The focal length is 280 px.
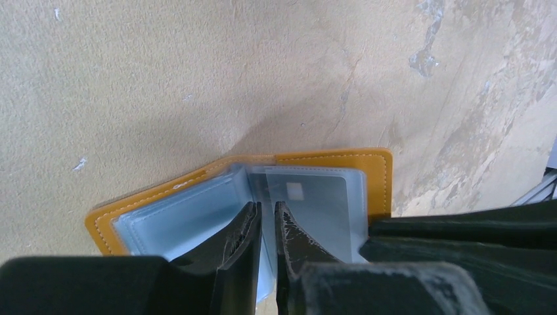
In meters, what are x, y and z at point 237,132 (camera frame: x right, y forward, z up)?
(-0.025, 0.155, 0.015)

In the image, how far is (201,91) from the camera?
0.139m

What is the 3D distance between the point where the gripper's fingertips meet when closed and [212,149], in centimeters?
4.3

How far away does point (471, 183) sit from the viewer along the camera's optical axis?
1.094ft

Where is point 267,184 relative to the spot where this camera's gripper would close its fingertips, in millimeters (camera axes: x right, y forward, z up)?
(-1, 12, 11)

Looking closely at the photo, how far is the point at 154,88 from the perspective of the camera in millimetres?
127

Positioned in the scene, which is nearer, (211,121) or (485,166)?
(211,121)

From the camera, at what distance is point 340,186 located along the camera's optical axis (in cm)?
13.8

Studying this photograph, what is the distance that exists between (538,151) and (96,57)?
55.1 cm

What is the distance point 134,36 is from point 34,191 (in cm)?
7.7

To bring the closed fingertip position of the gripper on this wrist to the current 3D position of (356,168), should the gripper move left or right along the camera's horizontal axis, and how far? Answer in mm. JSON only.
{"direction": "right", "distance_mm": 44}

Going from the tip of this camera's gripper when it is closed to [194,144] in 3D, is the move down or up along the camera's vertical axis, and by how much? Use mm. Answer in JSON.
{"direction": "up", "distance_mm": 33}

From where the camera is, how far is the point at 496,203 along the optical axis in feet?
1.292

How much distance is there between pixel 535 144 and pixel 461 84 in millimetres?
254

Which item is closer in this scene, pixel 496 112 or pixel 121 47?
pixel 121 47

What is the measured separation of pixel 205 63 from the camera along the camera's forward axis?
0.135 m

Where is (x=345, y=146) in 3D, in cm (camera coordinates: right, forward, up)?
(4.5, 20.2, 1.0)

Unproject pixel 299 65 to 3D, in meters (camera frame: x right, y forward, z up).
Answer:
(0.010, 0.162, 0.055)

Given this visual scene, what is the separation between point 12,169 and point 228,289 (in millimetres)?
110

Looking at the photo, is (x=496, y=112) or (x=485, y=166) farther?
(x=485, y=166)

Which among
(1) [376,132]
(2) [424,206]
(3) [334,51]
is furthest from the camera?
(2) [424,206]

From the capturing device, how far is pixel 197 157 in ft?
0.486

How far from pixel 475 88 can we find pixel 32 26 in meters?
0.324

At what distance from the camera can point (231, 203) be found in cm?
16.0

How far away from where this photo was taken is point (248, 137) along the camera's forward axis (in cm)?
16.0

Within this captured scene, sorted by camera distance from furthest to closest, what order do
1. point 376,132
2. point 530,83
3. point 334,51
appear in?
1. point 530,83
2. point 376,132
3. point 334,51
